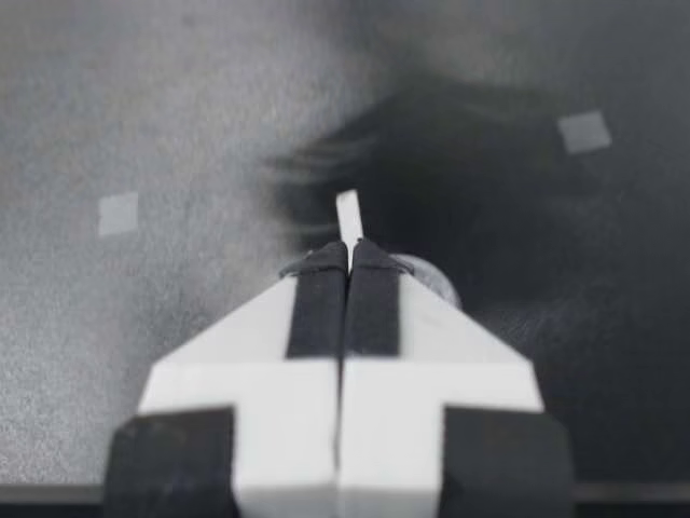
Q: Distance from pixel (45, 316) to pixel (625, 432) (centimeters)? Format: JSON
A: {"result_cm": 24.8}
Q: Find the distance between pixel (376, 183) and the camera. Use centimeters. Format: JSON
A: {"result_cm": 31.6}
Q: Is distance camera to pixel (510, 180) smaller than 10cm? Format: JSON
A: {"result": false}
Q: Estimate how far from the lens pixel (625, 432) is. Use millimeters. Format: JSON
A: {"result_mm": 253}
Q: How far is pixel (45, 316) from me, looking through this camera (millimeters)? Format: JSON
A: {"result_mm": 310}
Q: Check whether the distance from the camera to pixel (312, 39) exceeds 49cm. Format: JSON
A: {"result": false}
